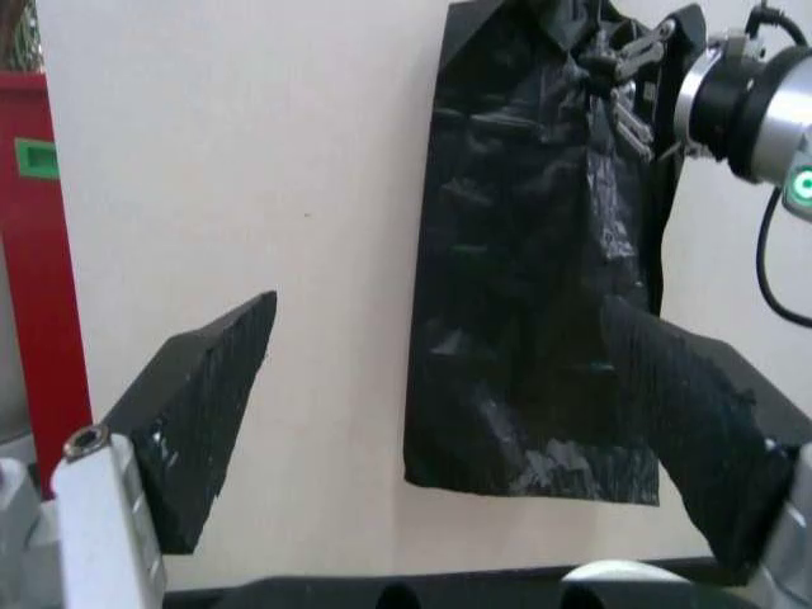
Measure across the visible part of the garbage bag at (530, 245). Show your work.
True size ≈ 29.8 cm
Edge pixels: (420, 238), (658, 255)
Size in the image = √((658 − 420)² + (255 − 238)²) = 239 px
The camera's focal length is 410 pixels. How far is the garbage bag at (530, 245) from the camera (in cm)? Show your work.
Distance from the camera = focal length × true size / size in the image = 410 × 29.8 / 239 = 51.1 cm
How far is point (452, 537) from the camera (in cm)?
67.1
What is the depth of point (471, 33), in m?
0.448
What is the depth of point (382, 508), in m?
0.634
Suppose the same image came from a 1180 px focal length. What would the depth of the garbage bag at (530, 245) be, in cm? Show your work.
Distance from the camera = focal length × true size / size in the image = 1180 × 29.8 / 239 = 147.1 cm
